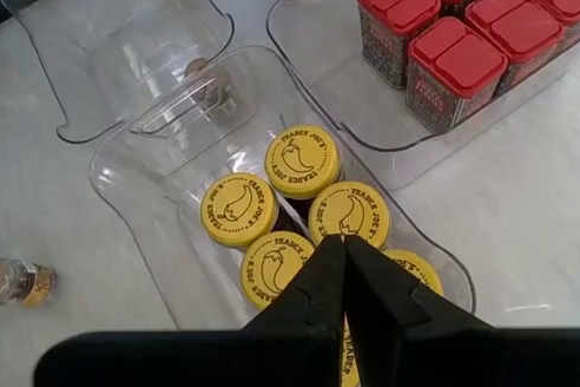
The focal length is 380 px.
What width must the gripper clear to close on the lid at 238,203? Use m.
0.049 metres
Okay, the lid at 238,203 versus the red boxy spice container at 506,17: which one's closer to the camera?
The lid
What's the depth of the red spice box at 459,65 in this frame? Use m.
0.284 metres
